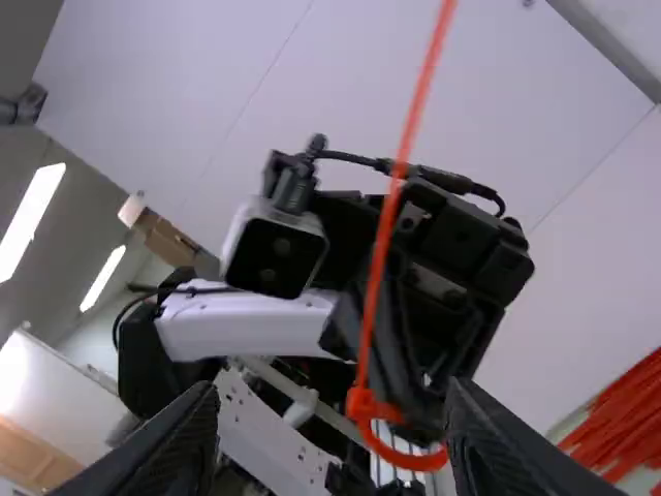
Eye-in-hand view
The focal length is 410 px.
Q: Please identify which of pixel 529,397 and pixel 451,233 is nearest the camera.
A: pixel 451,233
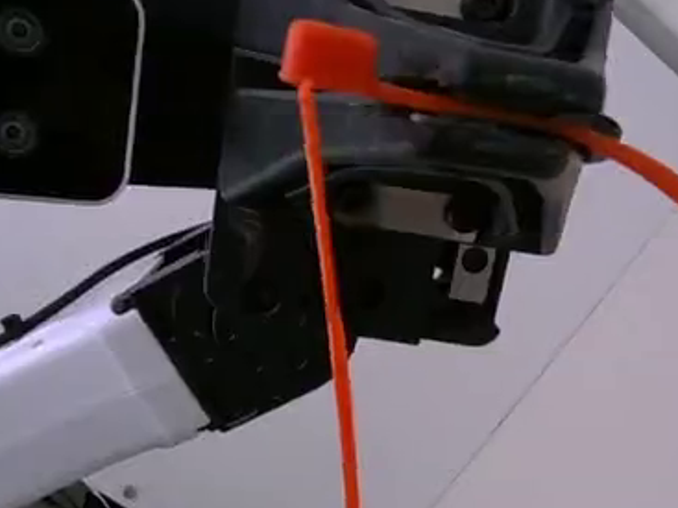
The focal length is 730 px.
Q: Please identify which of pixel 194,425 and pixel 496,222 is nearest the camera.
A: pixel 496,222
